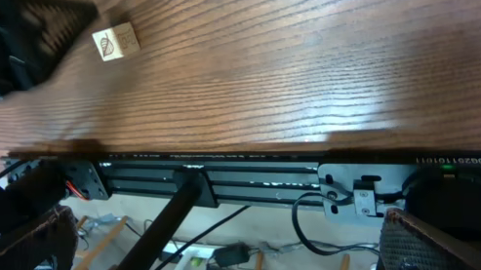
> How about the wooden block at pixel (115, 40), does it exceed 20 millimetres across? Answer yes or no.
yes
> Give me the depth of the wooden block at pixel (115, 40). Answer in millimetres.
319
